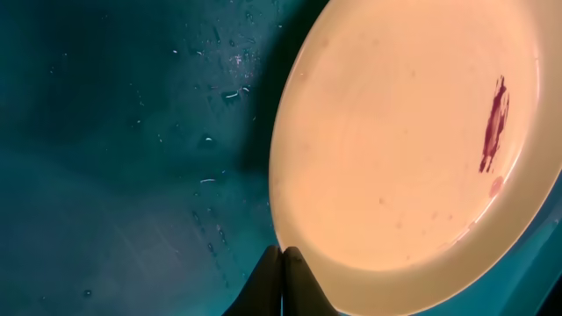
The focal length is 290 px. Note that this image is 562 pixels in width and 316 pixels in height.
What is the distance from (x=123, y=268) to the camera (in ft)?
0.38

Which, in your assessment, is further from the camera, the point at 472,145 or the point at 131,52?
the point at 472,145

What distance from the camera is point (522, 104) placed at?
162 mm

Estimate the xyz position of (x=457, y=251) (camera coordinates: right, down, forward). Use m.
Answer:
(0.111, 0.059, 0.179)

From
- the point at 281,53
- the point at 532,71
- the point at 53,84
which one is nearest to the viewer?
the point at 53,84

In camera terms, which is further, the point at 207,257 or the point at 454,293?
the point at 454,293

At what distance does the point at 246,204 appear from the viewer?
0.415 feet

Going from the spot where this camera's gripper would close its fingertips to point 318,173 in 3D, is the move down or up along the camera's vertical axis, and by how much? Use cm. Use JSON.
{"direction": "up", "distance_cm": 2.7}

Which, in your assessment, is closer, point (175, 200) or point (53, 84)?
point (53, 84)

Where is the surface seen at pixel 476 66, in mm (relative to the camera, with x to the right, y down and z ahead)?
(98, -47, 142)

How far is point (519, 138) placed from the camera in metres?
0.17

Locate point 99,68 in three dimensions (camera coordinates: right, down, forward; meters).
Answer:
(-0.060, -0.030, 0.093)

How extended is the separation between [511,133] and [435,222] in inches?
2.73

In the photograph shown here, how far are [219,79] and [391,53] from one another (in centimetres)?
7.4

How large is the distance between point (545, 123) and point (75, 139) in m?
0.24

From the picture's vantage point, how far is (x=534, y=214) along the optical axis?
176 mm

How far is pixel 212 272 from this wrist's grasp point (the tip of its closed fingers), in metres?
0.05

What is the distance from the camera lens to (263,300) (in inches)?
2.37

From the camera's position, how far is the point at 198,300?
0.435 ft

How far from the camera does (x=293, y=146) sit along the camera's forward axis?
120 millimetres

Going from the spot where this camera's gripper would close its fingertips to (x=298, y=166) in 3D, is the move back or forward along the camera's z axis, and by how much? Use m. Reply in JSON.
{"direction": "forward", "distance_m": 0.028}

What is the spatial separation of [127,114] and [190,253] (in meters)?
0.06

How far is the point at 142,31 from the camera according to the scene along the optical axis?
94mm

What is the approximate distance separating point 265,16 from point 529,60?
147 mm

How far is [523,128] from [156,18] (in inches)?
7.97

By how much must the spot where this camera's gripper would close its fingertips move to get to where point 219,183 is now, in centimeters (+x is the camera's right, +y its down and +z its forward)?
(-2.5, -2.4, 2.4)

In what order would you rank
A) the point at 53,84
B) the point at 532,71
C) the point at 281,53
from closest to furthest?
the point at 53,84, the point at 281,53, the point at 532,71
